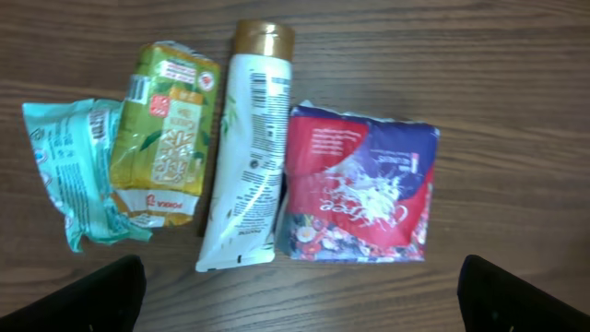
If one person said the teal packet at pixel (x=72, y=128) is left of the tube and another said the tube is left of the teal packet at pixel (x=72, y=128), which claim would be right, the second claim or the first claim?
The first claim
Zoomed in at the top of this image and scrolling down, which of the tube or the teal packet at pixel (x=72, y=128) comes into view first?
The teal packet
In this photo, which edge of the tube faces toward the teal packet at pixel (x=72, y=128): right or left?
Left
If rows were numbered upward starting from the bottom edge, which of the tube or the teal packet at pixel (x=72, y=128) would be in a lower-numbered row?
The tube
